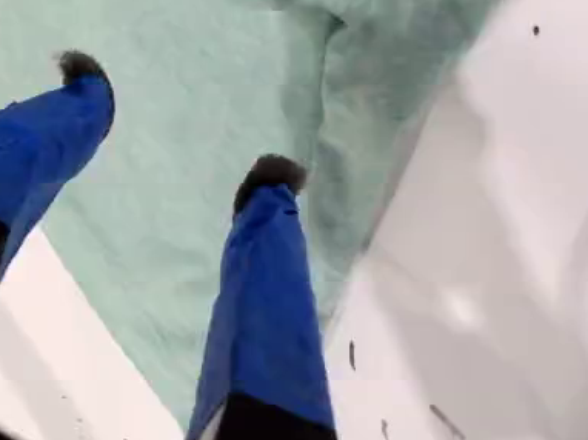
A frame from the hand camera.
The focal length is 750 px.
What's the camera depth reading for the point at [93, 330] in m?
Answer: Approximately 0.365 m.
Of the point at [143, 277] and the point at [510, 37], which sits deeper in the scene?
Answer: Farther: the point at [143, 277]
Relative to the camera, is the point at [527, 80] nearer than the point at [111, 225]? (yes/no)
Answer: Yes
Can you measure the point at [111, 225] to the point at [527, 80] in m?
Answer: About 0.195 m.
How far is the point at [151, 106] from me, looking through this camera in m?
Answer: About 0.310 m.
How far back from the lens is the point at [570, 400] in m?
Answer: I'd estimate 0.246 m.
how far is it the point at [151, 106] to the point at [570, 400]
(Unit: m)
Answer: It's about 0.190 m.
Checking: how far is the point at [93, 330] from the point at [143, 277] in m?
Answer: Around 0.049 m.
